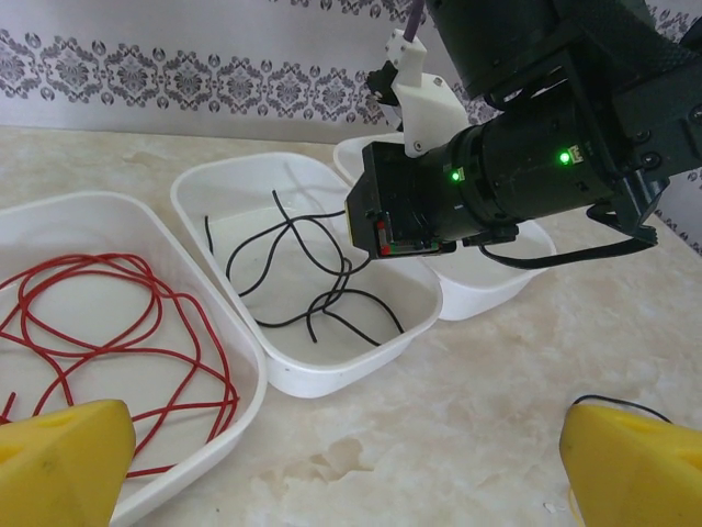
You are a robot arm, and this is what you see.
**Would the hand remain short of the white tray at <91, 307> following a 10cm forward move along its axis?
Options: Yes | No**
Yes

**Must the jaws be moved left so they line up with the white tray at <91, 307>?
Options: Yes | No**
Yes

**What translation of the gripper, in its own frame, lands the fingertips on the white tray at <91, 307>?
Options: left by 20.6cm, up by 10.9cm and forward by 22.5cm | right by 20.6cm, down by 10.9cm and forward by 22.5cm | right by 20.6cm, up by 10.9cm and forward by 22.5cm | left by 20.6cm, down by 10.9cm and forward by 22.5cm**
left by 20.6cm, down by 10.9cm and forward by 22.5cm

